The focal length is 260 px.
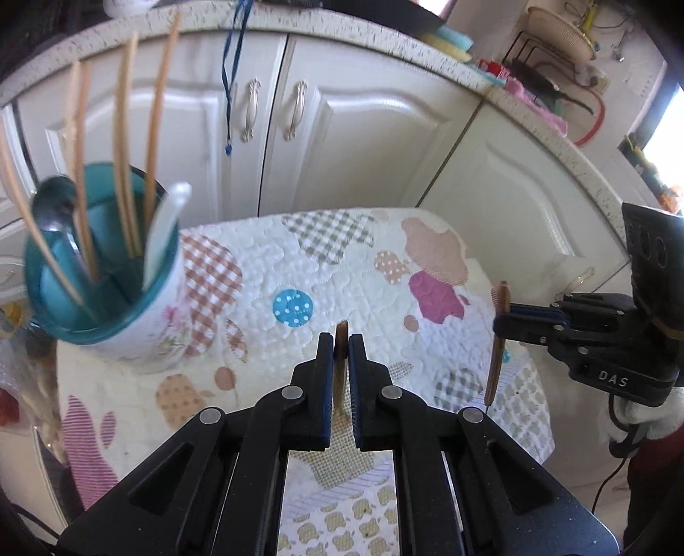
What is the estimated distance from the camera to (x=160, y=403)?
0.557 feet

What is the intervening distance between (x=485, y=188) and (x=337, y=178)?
0.340 meters

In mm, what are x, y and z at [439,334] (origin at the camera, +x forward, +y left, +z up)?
(293, -120, -65)

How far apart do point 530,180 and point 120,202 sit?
0.622 meters

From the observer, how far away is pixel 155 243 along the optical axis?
124mm

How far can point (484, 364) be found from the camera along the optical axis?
0.286 m

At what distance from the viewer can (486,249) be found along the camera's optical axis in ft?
1.786

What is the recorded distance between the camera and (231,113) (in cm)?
31.5

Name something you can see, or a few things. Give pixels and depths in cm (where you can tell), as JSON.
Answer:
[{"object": "quilted cloth", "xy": [274, 265], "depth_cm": 28.2}, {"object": "gold fork", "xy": [340, 385]}, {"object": "floral cup", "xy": [141, 317], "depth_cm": 10.9}, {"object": "blue cord", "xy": [229, 86]}]

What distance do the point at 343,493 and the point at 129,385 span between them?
0.211m

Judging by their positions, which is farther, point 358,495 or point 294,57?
point 294,57

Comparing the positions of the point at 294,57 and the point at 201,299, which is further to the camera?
the point at 294,57

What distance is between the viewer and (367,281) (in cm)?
30.7

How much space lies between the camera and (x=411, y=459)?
0.052m

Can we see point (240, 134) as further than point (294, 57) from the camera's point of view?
Yes

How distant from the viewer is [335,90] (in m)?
0.346

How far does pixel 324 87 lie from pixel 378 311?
347 millimetres

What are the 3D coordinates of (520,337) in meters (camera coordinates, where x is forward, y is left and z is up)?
(0.143, -0.122, -0.039)
